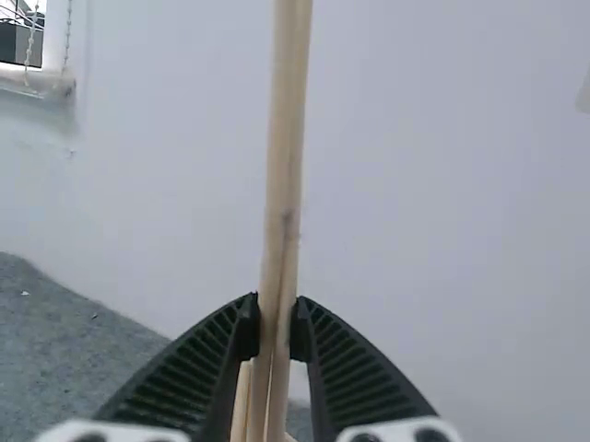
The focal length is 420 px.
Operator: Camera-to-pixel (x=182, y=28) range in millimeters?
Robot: About 408 millimeters.
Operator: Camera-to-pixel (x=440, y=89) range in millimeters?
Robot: About 332 millimeters.
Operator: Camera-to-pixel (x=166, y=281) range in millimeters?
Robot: About 488 millimeters.
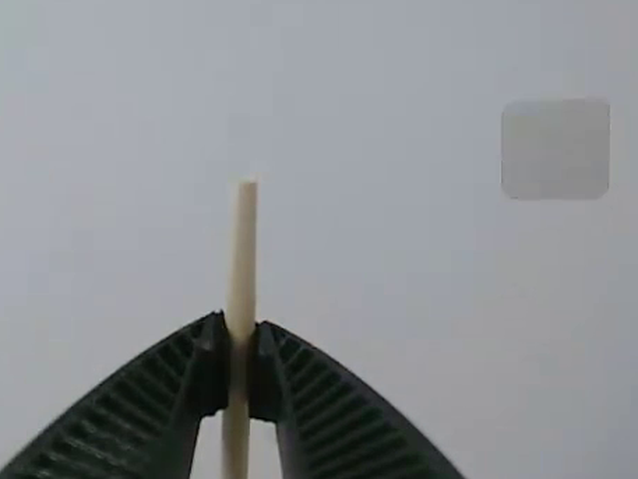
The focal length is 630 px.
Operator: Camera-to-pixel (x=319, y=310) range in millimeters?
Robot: About 449 millimeters.
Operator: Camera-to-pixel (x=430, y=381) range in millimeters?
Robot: About 446 millimeters.
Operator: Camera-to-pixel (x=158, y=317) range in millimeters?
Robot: About 483 millimeters.
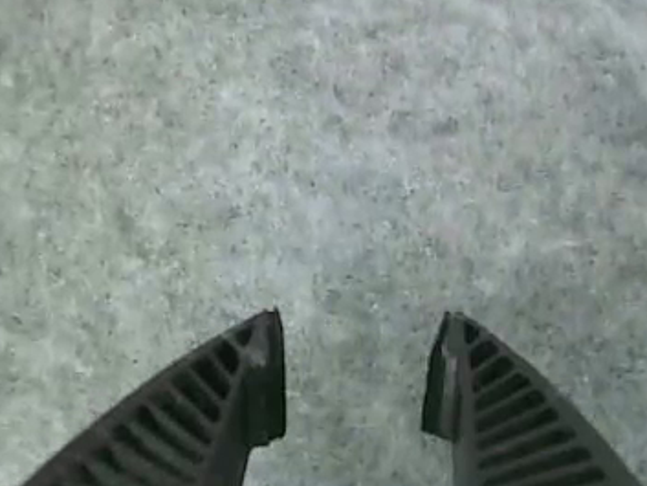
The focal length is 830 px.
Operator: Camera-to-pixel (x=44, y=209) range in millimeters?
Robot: About 174 millimeters.
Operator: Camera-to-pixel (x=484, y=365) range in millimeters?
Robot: About 121 millimeters.
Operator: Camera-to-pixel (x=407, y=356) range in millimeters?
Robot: About 167 millimeters.
